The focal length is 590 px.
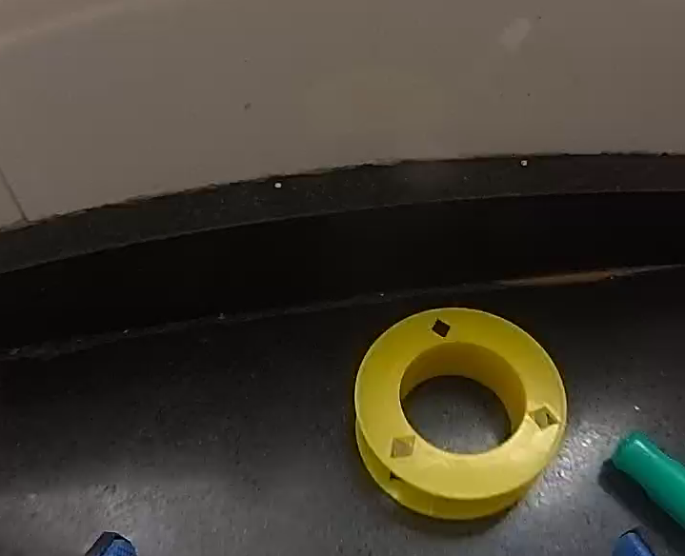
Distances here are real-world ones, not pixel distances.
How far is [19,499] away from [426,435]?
12.7 cm

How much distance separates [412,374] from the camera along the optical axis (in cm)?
15.9

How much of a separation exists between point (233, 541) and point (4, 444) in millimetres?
87

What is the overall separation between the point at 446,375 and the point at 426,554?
0.055m

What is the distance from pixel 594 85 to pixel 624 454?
0.355 feet

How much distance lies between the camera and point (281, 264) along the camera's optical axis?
0.176 metres

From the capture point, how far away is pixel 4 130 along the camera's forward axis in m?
0.140

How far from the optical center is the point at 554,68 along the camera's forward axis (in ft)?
0.496

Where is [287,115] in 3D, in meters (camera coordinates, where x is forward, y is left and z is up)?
(0.155, 0.015, 0.045)

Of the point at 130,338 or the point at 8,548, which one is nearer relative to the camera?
the point at 8,548

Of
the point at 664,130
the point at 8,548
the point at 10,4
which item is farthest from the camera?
the point at 664,130

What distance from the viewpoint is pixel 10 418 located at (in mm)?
169

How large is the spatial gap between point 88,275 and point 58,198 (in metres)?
0.026

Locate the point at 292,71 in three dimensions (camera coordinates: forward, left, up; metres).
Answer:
(0.145, 0.013, 0.054)

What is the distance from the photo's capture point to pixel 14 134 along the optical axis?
0.464 feet

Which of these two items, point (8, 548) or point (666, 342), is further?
point (666, 342)

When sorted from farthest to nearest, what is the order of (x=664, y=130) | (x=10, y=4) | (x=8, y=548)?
(x=664, y=130), (x=8, y=548), (x=10, y=4)

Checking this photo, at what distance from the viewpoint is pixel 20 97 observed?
0.439 ft

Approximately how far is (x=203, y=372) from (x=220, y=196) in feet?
0.179

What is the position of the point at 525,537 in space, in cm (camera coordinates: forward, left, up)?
(14.0, -4.9, -6.9)

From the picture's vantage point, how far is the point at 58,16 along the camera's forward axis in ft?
0.394

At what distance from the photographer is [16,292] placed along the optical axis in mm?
165

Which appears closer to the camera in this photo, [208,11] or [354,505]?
[208,11]
